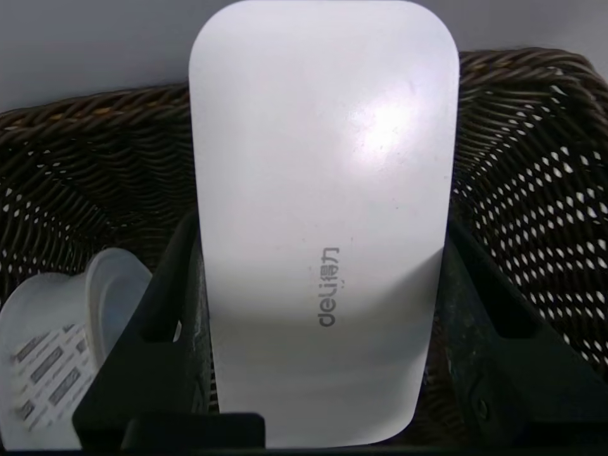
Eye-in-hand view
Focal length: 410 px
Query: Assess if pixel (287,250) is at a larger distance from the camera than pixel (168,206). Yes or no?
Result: no
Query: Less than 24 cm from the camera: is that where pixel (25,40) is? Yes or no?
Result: yes
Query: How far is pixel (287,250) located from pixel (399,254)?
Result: 3 cm
